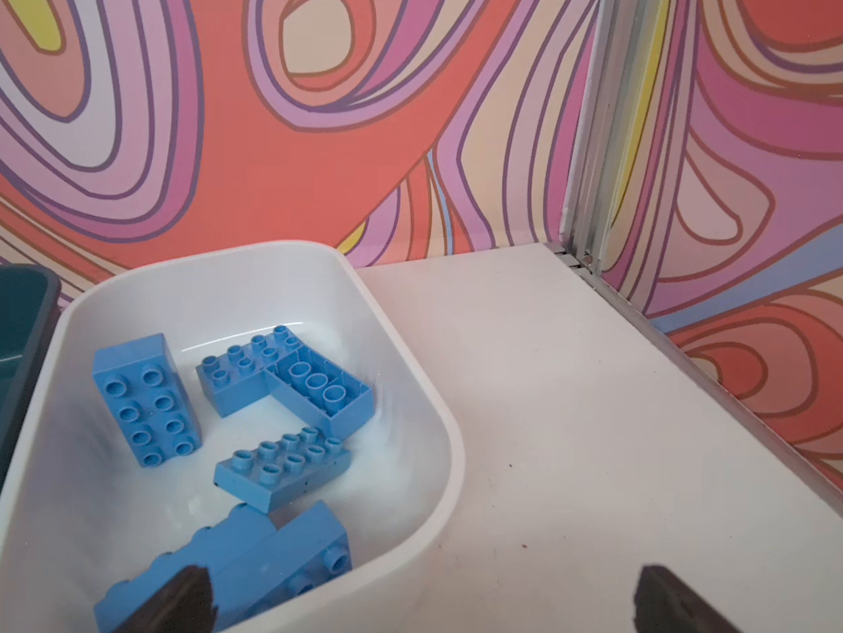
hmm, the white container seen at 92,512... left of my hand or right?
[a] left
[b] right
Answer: [a]
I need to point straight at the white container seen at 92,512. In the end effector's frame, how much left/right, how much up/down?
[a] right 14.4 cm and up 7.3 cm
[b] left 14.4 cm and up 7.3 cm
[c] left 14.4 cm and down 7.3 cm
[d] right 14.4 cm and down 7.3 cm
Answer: [c]
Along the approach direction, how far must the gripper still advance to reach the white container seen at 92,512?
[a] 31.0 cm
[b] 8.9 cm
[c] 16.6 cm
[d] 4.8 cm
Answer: [b]
